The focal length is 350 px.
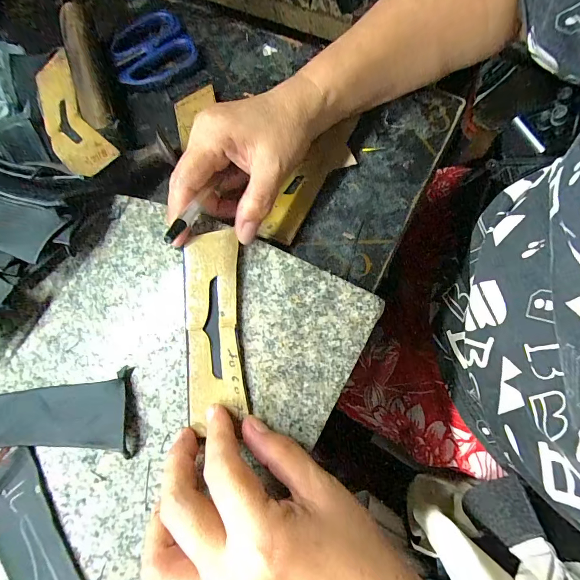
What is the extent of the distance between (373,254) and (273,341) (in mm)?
99

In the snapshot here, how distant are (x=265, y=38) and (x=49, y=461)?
1.252ft

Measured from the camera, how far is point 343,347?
0.22 metres

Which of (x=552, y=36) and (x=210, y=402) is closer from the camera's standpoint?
(x=210, y=402)

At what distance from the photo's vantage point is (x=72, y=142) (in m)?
0.28

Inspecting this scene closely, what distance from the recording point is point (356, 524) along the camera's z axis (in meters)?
0.17

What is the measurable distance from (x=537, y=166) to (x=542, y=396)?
21.7 centimetres

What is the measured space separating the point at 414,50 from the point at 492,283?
0.18 meters

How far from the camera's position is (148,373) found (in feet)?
0.74

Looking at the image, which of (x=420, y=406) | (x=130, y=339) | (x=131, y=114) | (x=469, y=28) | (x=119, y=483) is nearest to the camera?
(x=119, y=483)

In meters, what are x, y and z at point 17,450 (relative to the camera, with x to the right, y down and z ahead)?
(-0.166, 0.098, 0.211)

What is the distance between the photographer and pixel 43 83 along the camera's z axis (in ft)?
1.01

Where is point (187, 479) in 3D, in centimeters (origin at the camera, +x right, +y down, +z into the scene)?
(-5.1, 9.4, 17.3)

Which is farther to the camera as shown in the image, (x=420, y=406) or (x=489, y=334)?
(x=420, y=406)

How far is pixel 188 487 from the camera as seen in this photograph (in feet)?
0.55

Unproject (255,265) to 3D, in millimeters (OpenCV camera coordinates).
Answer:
(-24, -17, 242)

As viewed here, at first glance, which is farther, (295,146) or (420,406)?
(420,406)

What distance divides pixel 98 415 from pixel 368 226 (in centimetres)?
22.1

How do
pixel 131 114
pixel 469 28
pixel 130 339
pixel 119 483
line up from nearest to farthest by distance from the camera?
pixel 119 483 < pixel 130 339 < pixel 469 28 < pixel 131 114

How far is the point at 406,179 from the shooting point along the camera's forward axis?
272 millimetres

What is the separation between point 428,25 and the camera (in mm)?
248

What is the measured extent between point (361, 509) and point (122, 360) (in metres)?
0.17

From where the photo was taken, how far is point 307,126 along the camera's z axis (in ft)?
0.79
